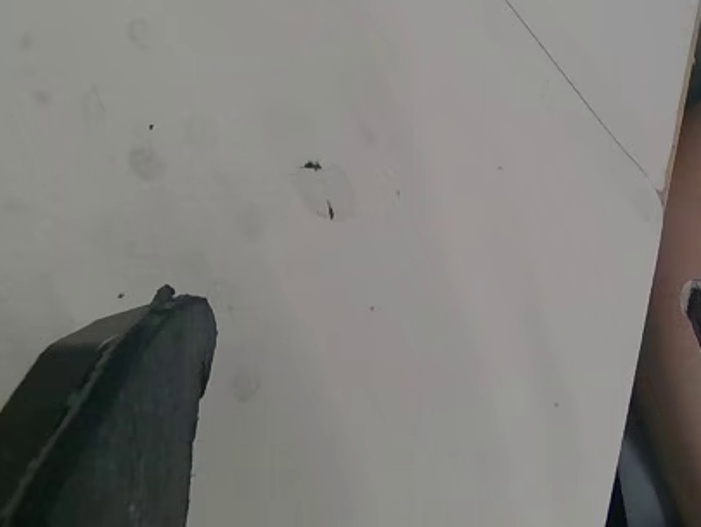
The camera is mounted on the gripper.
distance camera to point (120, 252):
13.5 cm
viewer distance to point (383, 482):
15.8 cm
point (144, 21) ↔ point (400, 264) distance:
8.4 cm
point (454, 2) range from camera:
23.0 cm
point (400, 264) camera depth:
18.1 cm
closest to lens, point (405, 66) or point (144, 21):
point (144, 21)
